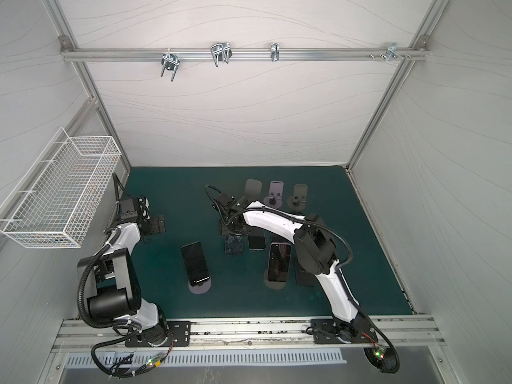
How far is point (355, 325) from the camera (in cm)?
64.9
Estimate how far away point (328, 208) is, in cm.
109.1
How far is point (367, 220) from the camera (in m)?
1.045
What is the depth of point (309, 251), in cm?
54.5
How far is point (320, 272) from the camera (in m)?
0.567
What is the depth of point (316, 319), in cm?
77.7
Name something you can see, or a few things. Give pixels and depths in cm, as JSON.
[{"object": "front middle phone", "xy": [279, 271], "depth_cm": 79.6}, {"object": "front middle grey stand", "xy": [272, 284], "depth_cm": 85.5}, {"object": "front left phone", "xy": [197, 269], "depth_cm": 78.8}, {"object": "front left grey stand", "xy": [205, 286], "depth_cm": 84.9}]
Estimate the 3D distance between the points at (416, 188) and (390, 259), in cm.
32.5
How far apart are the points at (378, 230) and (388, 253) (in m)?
0.114
